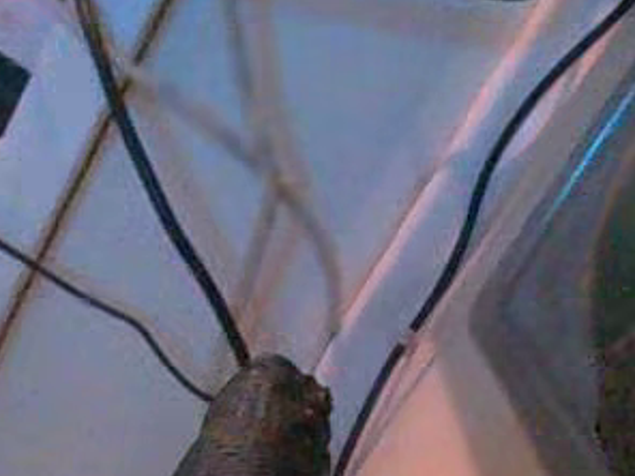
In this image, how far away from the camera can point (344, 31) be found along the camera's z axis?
441mm

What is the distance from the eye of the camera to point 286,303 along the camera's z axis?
486 millimetres

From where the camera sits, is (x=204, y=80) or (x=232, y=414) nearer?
(x=232, y=414)

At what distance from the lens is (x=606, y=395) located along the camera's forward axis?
0.325ft

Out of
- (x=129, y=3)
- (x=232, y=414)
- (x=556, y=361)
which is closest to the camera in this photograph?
(x=232, y=414)

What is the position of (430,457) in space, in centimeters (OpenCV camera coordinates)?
(5.2, 10.2, 39.1)

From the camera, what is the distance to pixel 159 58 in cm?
43.8

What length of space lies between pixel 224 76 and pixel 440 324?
16.6cm

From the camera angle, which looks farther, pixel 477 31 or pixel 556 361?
pixel 477 31

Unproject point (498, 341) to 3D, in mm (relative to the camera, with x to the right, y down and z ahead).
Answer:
(81, 47, 382)

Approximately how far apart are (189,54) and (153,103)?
1.17 inches

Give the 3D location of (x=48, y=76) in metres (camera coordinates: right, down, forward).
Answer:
(-0.125, -0.074, 0.429)

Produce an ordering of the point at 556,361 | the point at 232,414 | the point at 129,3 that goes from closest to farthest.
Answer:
the point at 232,414 → the point at 556,361 → the point at 129,3

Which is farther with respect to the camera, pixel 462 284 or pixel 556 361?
pixel 462 284

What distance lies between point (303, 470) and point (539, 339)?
0.283m

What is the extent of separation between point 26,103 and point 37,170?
0.032 metres

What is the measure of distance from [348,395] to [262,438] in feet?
1.362

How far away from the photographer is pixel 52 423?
487mm

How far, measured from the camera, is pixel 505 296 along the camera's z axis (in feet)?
1.300

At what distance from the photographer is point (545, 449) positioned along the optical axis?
0.305 metres

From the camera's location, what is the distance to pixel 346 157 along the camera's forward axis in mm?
462

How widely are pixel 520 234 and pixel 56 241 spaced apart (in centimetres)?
23.3

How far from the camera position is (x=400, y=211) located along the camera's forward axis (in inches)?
18.71
